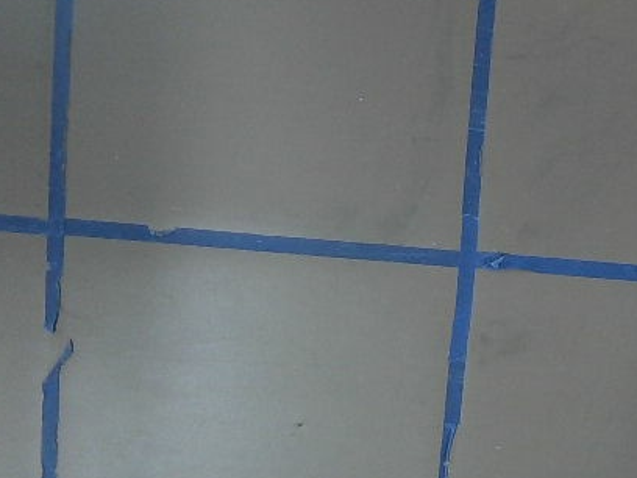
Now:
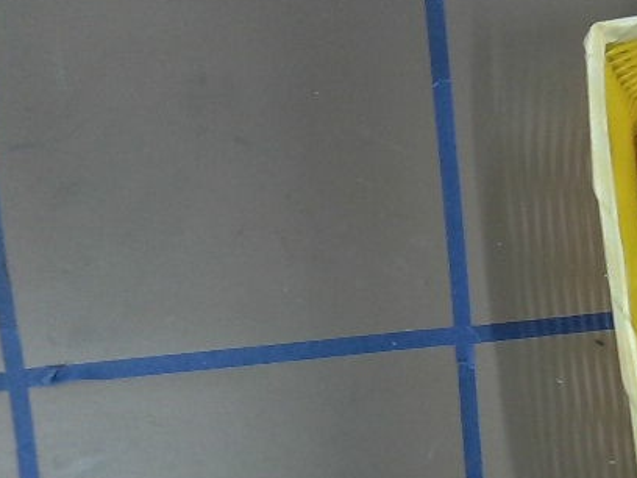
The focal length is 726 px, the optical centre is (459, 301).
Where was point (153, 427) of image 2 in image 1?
[572, 322]
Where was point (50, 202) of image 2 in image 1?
[531, 111]
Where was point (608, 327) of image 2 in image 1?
out of view
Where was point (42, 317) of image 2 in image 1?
[501, 210]
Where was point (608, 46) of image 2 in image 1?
out of view
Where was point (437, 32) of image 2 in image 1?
out of view
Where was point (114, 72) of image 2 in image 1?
[611, 8]
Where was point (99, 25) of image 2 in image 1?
out of view
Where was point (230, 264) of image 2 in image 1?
out of view
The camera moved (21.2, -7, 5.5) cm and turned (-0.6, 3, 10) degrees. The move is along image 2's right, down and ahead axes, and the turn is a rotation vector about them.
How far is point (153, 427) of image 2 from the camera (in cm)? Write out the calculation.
Same point in image 1: (572, 322)
Lens distortion: small
With the camera's turn undone = (572, 322) rotated by (0.6, -3, -10) degrees = (535, 298)
Shift in x = 535 - 153 = 382 px
Pixels from centre = 535 - 459 = 76 px
Depth = (focal length * move right - pixels from centre * move ahead) / shift = (726 * 21.2 - 76 * 5.5) / 382 = (15391.2 - 418) / 382 = 14973.2 / 382 = 39.2 cm
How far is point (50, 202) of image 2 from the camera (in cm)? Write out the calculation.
Same point in image 1: (531, 111)
Lens distortion: small
With the camera's turn undone = (531, 111) rotated by (0.6, -3, -10) degrees = (458, 97)
Shift in x = 458 - 50 = 408 px
Pixels from centre = 458 - 459 = -1 px
Depth = (focal length * move right - pixels from centre * move ahead) / shift = (726 * 21.2 - (-1) * 5.5) / 408 = (15391.2 - (-5.5)) / 408 = 15396.7 / 408 = 37.7 cm
